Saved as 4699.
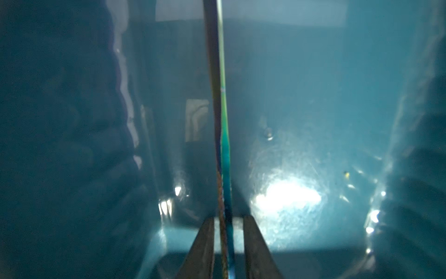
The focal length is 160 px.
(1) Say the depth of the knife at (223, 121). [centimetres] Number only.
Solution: 8
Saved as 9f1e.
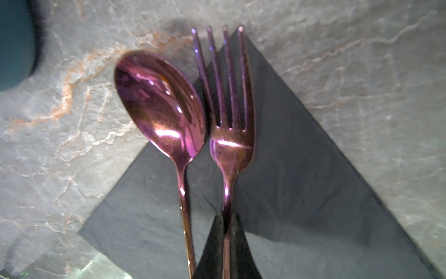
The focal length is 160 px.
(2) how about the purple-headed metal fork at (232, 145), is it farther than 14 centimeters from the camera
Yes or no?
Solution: no
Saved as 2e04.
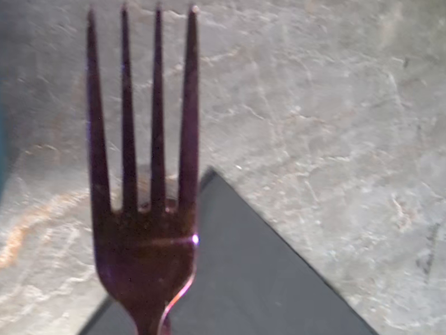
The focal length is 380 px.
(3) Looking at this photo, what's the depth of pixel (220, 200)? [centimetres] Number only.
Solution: 21
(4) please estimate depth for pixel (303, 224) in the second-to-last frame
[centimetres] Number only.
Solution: 9
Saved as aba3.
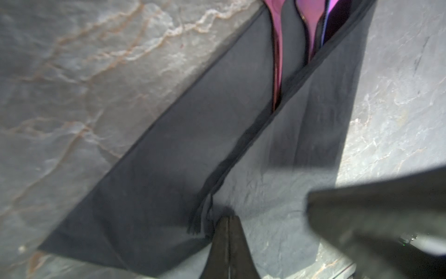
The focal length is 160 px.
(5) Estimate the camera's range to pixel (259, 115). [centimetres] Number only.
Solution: 9
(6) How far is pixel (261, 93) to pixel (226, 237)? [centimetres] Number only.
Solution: 7
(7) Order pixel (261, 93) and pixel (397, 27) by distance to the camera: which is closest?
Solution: pixel (261, 93)
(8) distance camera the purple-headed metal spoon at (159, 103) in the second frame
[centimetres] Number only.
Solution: 7
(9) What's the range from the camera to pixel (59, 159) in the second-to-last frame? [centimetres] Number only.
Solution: 19
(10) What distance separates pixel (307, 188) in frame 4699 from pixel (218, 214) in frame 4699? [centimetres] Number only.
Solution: 5
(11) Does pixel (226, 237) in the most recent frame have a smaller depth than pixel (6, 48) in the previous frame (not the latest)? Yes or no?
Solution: yes
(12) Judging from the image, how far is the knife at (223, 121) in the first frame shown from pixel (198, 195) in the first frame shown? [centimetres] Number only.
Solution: 4
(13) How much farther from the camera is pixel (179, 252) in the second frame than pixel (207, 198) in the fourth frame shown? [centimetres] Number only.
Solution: 4
